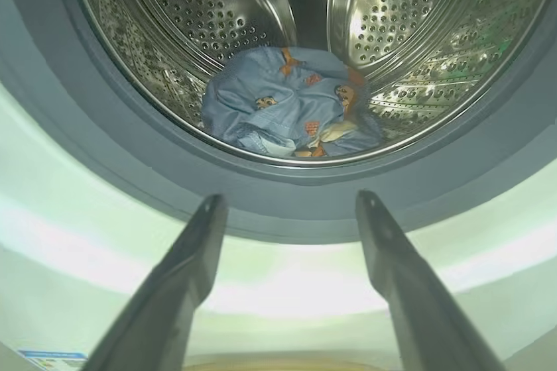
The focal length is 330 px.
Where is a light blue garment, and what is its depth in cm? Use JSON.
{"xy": [272, 102], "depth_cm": 31.2}
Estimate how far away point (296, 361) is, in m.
0.32
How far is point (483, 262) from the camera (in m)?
0.25
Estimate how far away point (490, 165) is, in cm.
21.1
